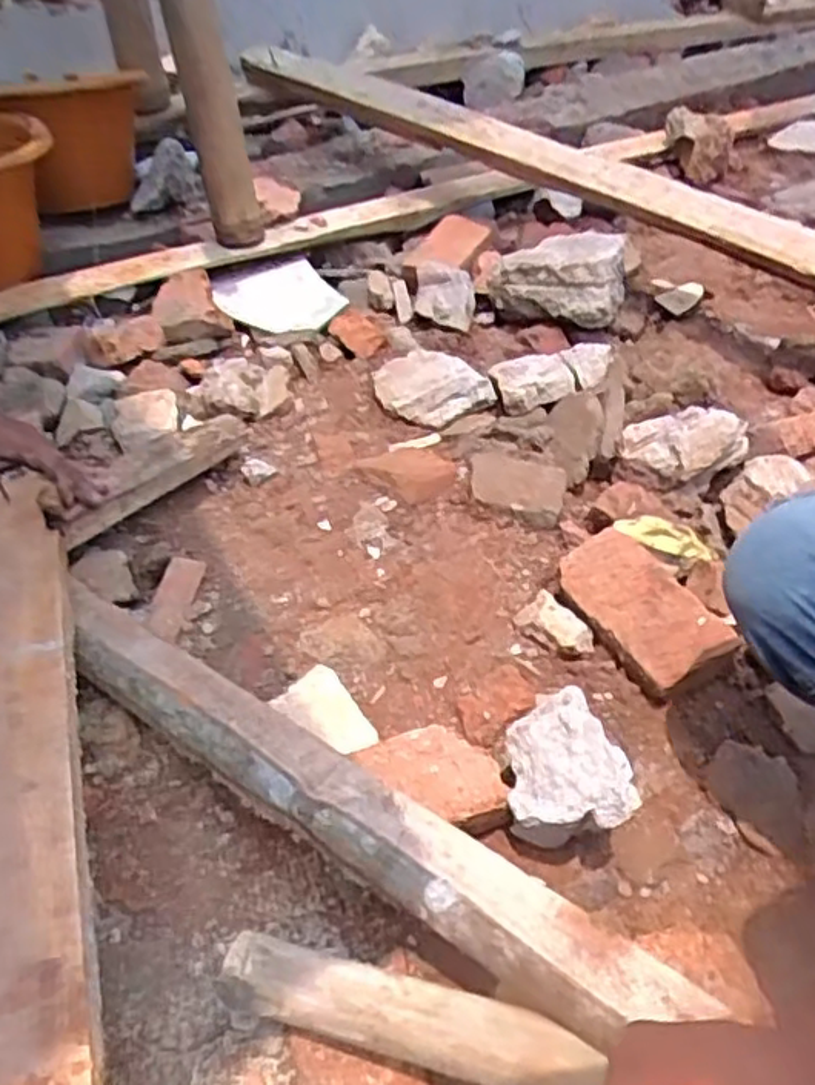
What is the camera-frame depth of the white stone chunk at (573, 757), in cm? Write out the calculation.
Edge pixels: (572, 685), (572, 824)
Physical size across the view ≈ 10.3 cm
Size in pixels = 824 - 685 = 139 px
Focal length ≈ 870 px
Depth = focal length · physical size / size in pixels = 870 · 10.3 / 139 = 64.5 cm
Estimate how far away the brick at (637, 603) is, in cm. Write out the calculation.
Edge pixels: (580, 544), (701, 672)
Physical size across the view ≈ 15.8 cm
Size in pixels = √((701 - 580)² + (672 - 544)²) = 176 px
Depth = focal length · physical size / size in pixels = 870 · 15.8 / 176 = 78.1 cm
